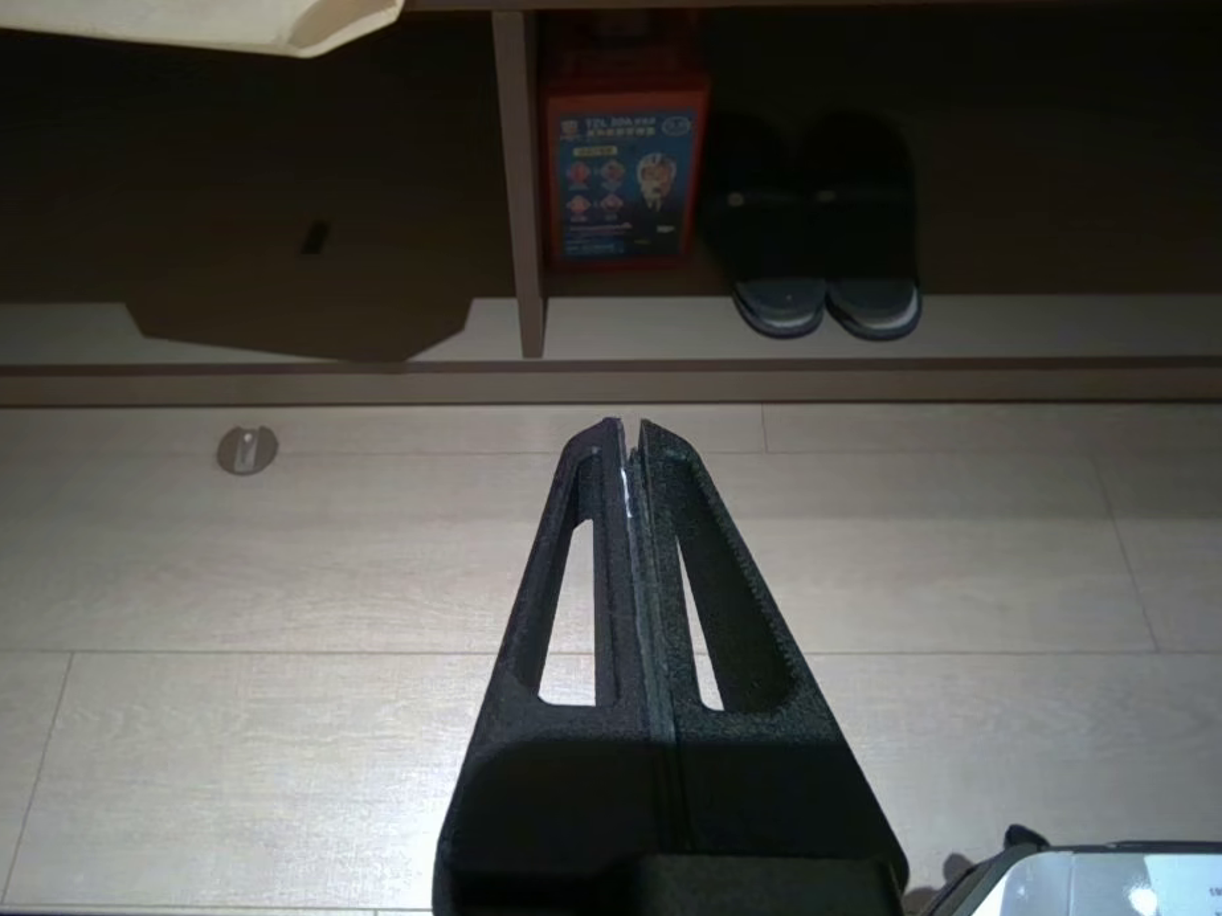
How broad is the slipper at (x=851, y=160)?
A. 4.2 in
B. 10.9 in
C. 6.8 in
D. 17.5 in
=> A
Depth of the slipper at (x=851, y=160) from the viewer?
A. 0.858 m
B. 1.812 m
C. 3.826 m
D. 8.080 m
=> A
